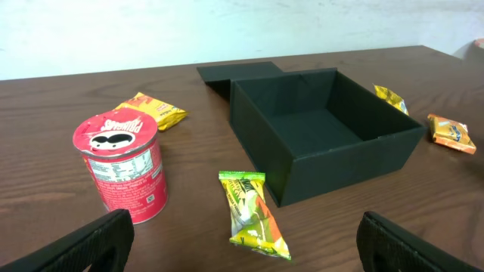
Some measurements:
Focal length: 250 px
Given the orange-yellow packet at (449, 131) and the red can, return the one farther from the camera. orange-yellow packet
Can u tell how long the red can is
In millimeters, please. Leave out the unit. 119
